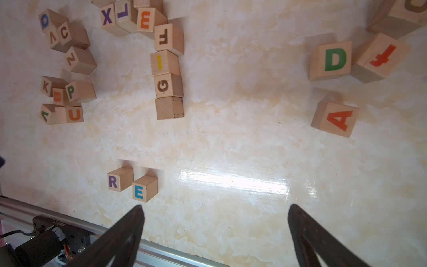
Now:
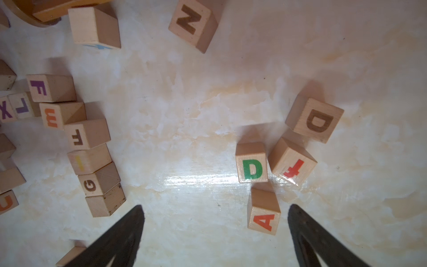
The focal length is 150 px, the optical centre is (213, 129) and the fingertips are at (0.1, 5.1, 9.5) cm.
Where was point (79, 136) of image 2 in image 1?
[166, 36]
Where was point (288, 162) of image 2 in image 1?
[377, 49]
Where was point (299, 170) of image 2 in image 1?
[388, 57]
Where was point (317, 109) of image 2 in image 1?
out of view
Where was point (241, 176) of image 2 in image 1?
[321, 68]
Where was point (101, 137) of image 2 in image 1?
[180, 46]
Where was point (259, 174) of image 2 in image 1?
[342, 64]
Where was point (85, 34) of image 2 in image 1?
out of view
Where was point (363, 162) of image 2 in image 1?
out of view
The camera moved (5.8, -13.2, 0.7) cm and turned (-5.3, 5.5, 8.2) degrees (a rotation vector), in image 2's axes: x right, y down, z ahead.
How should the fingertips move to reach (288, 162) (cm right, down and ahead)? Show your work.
In image 1: (377, 49)
Lens distortion: small
With the camera's turn undone = (377, 49) rotated by (5.3, -5.5, -8.2) degrees = (344, 17)
Parallax in y = 17 − 162 = -145 px
Pixels from centre = 17 − 129 = -112 px
Depth = (focal length × move down − pixels from centre × move ahead) ÷ parallax = (150 × (-13.2) − (-112) × 0.7) ÷ (-145) = (-1980 − (-78.4)) ÷ (-145) = -1901.6 ÷ (-145) = 13.1 cm
Right of the camera ≈ 6.6 cm
Down from the camera ≈ 2.6 cm
From the fingertips = (right, down, depth) − fingertips = (6.6, 2.6, 13.1) − (0.1, 5.1, 9.5) = (6.5, -2.5, 3.6) cm
Between the fingers? no
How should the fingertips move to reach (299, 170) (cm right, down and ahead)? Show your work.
In image 1: (388, 57)
Lens distortion: small
With the camera's turn undone = (388, 57) rotated by (5.3, -5.5, -8.2) degrees = (354, 25)
Parallax in y = 25 − 170 = -145 px
Pixels from centre = 25 − 129 = -104 px
Depth = (focal length × move down − pixels from centre × move ahead) ÷ parallax = (150 × (-13.2) − (-104) × 0.7) ÷ (-145) = (-1980 − (-72.8)) ÷ (-145) = -1907.2 ÷ (-145) = 13.2 cm
Right of the camera ≈ 7.5 cm
Down from the camera ≈ 3.3 cm
From the fingertips = (right, down, depth) − fingertips = (7.5, 3.3, 13.2) − (0.1, 5.1, 9.5) = (7.4, -1.8, 3.7) cm
Between the fingers? no
